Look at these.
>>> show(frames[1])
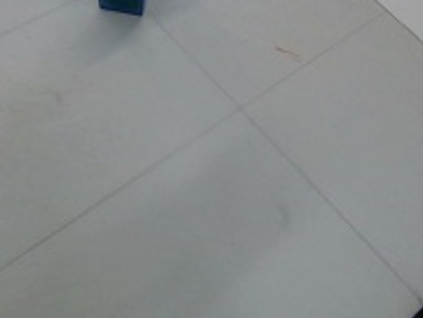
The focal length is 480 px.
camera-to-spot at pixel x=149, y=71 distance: 0.21 m.
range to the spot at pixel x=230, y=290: 0.17 m.
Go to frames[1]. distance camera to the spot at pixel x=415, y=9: 0.26 m.
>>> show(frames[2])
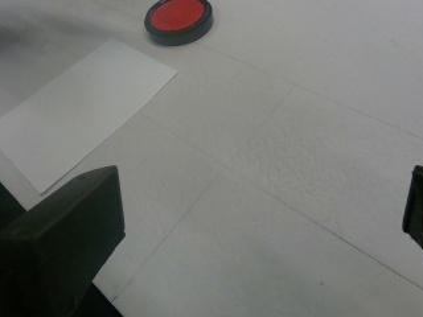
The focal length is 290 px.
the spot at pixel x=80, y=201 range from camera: 0.07 m.
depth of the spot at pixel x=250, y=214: 0.18 m.
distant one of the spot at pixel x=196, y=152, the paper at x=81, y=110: The paper at x=81, y=110.
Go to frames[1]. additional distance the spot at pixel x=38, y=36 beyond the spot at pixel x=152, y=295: 0.05 m.
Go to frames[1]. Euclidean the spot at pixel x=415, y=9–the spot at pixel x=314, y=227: 0.14 m.
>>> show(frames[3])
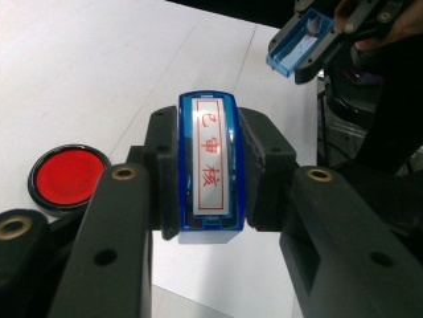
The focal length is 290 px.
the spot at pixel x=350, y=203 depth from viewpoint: 0.07 m.
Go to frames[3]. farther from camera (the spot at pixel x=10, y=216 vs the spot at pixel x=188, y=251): The spot at pixel x=188, y=251.
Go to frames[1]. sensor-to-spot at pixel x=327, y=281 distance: 0.18 m.
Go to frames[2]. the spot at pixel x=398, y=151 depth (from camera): 0.18 m.
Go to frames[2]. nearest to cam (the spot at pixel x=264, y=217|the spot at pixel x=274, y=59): The spot at pixel x=264, y=217.
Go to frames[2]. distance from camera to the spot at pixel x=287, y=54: 0.25 m.
